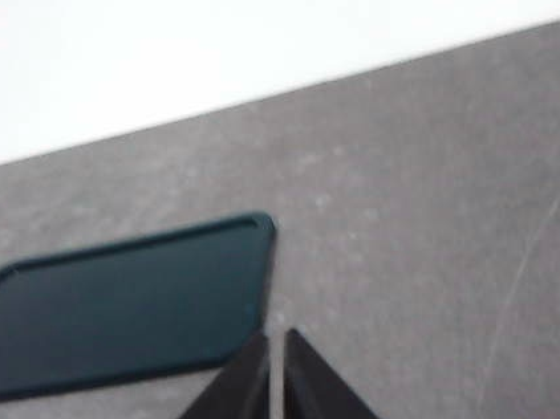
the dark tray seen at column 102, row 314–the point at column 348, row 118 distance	32.0 cm
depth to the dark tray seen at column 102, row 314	44.3 cm
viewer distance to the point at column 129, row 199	60.4 cm
